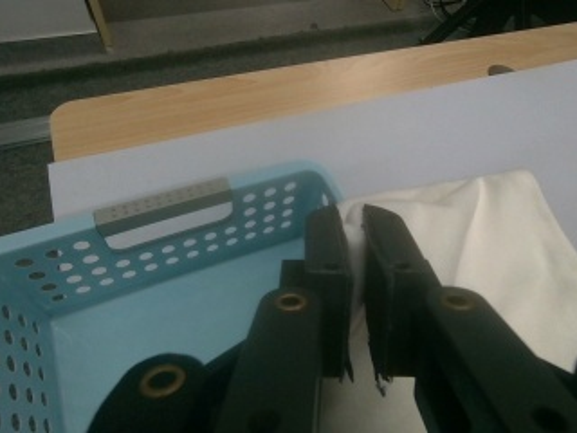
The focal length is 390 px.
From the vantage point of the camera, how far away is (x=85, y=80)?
123.0 centimetres

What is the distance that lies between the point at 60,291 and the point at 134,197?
102mm

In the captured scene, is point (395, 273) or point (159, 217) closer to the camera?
point (395, 273)

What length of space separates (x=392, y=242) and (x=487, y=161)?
369 mm

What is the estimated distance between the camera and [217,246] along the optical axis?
29.3 cm

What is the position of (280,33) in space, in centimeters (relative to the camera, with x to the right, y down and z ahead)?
(-2.8, -67.9, 145.2)

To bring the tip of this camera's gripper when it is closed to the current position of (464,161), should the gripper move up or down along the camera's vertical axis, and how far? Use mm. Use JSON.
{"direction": "up", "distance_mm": 65}

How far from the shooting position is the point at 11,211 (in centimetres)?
98.9

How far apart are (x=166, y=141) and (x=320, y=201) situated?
0.174 meters

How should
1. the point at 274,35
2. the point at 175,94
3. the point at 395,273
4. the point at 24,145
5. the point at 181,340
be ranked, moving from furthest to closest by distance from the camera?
1. the point at 274,35
2. the point at 24,145
3. the point at 175,94
4. the point at 181,340
5. the point at 395,273

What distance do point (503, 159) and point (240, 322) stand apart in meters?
0.320

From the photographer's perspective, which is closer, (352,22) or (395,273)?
(395,273)

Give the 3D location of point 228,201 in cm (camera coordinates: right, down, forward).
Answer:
(-3.8, -1.0, 25.5)

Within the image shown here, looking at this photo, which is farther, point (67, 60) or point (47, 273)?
point (67, 60)

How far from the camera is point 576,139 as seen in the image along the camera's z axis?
434mm

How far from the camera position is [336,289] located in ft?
0.257

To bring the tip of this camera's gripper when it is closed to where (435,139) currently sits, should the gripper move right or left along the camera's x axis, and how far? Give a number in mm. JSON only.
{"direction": "right", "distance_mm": 141}

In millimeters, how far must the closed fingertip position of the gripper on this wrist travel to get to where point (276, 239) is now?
206

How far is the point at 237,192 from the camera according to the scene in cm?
25.3

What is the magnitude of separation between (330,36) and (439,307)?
157.9 cm

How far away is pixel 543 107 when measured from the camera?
458mm

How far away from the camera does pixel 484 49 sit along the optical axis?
0.543 m

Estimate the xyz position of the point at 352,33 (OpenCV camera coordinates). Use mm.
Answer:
(251, -712, 1506)

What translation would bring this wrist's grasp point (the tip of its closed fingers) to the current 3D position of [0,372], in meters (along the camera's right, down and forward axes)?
(-0.158, 0.070, 0.088)

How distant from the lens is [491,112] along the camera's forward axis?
1.451 feet

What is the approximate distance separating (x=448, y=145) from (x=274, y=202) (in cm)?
23.0

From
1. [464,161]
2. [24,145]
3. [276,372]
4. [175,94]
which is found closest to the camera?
[276,372]
